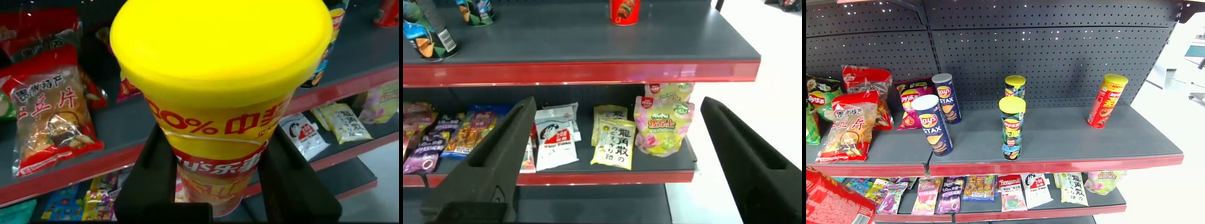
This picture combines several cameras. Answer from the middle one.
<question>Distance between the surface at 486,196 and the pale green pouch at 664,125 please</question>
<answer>Best guess: 64.0 centimeters.</answer>
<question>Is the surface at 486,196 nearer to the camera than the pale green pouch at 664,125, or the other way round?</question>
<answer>Looks like the surface at 486,196.</answer>
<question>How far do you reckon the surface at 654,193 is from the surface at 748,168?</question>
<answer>Approximately 105.3 centimeters.</answer>
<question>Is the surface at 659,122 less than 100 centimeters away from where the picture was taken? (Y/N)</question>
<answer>Y</answer>
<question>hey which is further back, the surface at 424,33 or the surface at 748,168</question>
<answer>The more distant is the surface at 424,33.</answer>
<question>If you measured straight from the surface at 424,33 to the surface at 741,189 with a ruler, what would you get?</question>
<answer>Straight line: 47.4 centimeters.</answer>
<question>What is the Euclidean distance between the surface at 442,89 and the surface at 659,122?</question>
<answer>Estimated: 82.3 centimeters.</answer>
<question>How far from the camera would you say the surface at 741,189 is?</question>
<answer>Looks like 8.9 centimeters.</answer>
